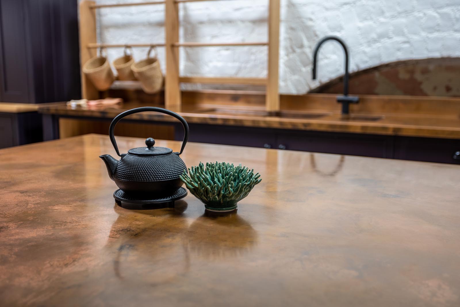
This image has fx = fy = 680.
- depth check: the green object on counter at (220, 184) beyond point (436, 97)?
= No.
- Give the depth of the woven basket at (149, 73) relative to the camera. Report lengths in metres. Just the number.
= 3.21
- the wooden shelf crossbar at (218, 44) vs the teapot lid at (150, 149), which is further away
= wooden shelf crossbar
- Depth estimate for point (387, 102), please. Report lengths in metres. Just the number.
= 2.96
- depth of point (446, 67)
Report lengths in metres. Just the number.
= 2.83
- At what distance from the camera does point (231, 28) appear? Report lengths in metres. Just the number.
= 3.30
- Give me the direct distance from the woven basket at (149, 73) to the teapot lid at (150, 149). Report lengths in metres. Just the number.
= 1.77
